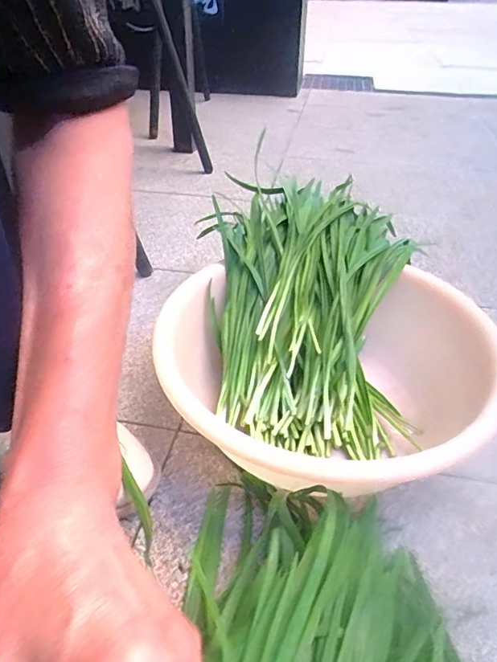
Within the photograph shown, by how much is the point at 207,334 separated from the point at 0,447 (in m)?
0.224

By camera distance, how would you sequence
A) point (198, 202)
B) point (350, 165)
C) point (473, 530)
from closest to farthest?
point (473, 530) → point (198, 202) → point (350, 165)

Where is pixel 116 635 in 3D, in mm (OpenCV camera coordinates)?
(-42, 97, 152)

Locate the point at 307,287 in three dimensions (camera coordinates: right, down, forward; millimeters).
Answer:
(63, -47, 496)

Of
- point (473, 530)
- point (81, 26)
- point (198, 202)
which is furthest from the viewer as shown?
point (198, 202)

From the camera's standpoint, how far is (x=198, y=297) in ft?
1.733

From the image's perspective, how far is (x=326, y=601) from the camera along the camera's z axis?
0.312 m

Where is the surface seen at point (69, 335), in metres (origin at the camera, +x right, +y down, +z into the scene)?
(-0.083, 0.002, 0.215)

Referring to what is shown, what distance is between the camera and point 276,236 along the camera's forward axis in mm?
533

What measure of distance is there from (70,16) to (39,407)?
0.183 m

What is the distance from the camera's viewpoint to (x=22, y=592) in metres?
0.162

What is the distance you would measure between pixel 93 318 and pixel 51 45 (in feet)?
0.440

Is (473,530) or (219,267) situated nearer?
(473,530)

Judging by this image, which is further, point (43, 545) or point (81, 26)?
point (81, 26)

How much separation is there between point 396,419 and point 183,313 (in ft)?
0.826

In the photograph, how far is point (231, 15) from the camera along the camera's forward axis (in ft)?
5.393

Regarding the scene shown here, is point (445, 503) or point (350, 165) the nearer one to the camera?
point (445, 503)

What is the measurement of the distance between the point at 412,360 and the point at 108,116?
0.370 meters

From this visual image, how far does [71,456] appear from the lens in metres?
0.200

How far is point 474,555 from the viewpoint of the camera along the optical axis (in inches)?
15.20

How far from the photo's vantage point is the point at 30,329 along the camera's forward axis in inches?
9.15

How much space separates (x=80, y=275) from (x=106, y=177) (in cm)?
6.0

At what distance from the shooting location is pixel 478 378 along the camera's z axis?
40.5 centimetres
